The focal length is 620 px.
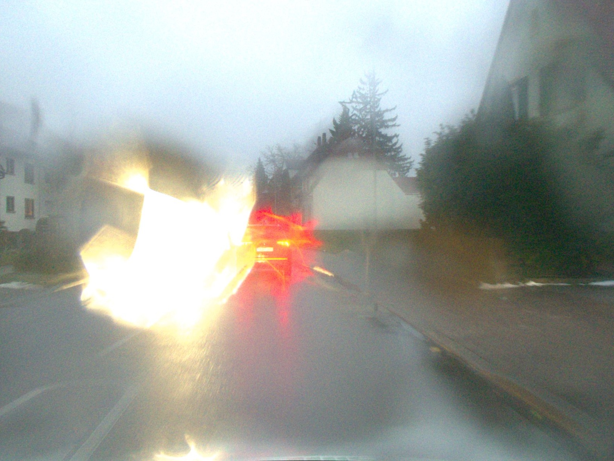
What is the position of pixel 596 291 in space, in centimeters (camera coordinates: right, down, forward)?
(604, 122, 1298)

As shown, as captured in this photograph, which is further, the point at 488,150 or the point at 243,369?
the point at 488,150

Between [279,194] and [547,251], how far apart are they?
50.4 m

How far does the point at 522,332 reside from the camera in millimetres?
8779

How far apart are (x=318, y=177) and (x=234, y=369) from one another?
187 feet

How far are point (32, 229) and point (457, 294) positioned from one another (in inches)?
1807

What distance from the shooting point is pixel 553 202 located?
1429 cm

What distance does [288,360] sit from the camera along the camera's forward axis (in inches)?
293

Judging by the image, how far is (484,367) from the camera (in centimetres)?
685

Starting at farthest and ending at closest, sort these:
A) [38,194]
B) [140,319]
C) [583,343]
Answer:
[38,194], [140,319], [583,343]

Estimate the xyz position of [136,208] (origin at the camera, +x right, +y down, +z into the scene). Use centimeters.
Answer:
(-1863, -230, 6749)

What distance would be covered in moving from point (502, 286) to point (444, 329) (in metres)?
5.60

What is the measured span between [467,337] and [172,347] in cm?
403

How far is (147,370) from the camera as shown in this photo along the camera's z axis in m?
6.89

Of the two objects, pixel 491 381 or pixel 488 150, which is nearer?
pixel 491 381

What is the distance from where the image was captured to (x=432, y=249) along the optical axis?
1830 cm

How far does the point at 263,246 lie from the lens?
62.9ft

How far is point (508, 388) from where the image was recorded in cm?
602

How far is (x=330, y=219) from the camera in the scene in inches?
2445

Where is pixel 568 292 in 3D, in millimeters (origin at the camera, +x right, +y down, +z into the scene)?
(5393, 1220, 12814)

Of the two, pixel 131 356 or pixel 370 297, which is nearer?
pixel 131 356

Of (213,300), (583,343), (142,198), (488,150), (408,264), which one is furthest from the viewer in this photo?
(142,198)

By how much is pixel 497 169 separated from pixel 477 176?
50 centimetres
